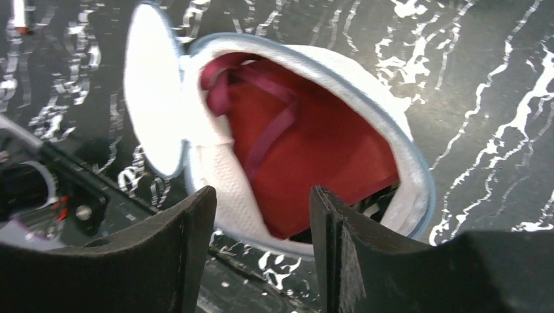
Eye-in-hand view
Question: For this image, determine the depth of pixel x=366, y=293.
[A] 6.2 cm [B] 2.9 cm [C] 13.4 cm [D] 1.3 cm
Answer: A

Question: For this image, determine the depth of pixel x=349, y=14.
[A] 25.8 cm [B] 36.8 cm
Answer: A

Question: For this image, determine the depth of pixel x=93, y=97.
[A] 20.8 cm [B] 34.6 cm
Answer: B

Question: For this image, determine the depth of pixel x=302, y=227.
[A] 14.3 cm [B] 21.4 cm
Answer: B

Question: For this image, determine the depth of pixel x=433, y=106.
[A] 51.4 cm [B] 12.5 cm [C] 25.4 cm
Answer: C

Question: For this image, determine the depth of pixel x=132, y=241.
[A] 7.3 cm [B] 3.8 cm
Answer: A

